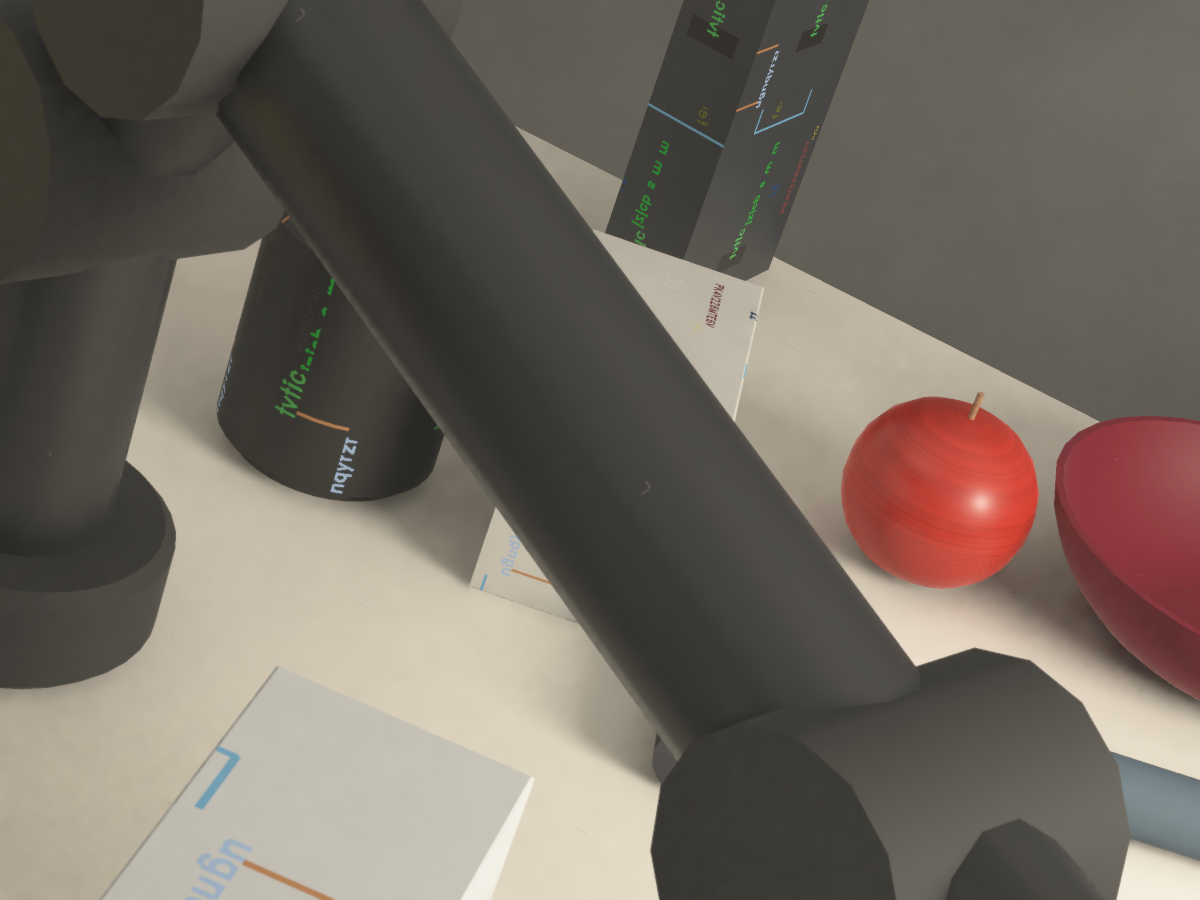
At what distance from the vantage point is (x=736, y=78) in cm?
110.6

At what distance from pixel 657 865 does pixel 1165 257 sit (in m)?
0.73

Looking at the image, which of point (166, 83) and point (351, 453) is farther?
point (351, 453)

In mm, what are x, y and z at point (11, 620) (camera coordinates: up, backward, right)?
(-48, -834, -166)

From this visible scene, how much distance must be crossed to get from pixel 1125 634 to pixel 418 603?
24.8 cm

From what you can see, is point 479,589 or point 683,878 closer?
point 683,878

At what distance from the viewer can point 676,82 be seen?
112.1 centimetres

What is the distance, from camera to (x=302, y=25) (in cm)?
71.4

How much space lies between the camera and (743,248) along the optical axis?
46.84 inches

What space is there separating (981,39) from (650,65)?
0.555ft

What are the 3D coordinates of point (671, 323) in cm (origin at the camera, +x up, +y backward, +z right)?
(4.2, -99.4, 2.4)

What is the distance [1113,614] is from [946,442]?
8.2 cm

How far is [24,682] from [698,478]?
0.26 meters

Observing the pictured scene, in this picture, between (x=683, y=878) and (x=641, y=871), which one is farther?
(x=641, y=871)

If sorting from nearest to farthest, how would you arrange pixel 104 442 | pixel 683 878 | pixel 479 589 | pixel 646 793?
pixel 683 878
pixel 104 442
pixel 646 793
pixel 479 589

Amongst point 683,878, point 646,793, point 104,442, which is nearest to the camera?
point 683,878

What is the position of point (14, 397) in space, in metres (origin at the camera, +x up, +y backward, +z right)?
(0.015, -0.819, -0.162)

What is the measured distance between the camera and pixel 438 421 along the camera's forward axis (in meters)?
0.72

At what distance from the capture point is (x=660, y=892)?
0.69 meters

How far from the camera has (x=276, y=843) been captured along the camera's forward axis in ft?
1.90

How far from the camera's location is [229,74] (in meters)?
0.72

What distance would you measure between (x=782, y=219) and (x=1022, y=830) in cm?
57.9

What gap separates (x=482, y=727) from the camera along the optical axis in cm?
90.4
